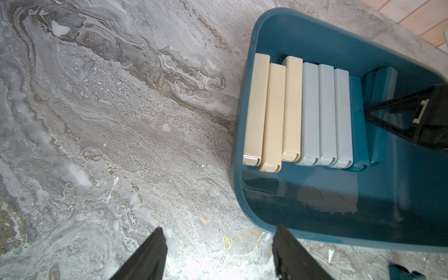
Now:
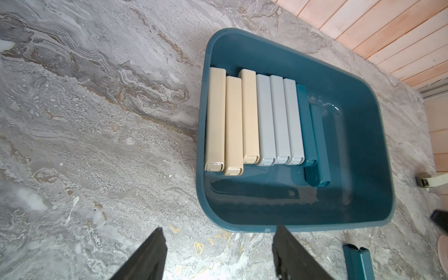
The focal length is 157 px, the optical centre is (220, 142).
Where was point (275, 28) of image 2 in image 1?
[325, 10]
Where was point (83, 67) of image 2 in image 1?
[127, 51]
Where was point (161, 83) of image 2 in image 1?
[199, 70]
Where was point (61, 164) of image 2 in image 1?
[104, 144]
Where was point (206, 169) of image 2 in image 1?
[242, 161]
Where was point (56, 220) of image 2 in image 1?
[99, 197]
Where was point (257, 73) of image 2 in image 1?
[304, 61]
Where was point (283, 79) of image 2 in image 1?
[334, 69]
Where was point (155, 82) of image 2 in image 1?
[193, 68]
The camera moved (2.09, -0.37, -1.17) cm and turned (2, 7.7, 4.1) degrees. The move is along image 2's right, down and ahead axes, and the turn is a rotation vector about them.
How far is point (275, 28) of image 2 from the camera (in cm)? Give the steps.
In image 1: (325, 10)
Lens distortion: small, but non-square pixels can throw off triangulation
Depth: about 34.7 cm
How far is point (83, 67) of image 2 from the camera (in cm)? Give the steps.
In image 1: (127, 51)
Lens distortion: small, but non-square pixels can throw off triangulation
Depth: about 21.2 cm
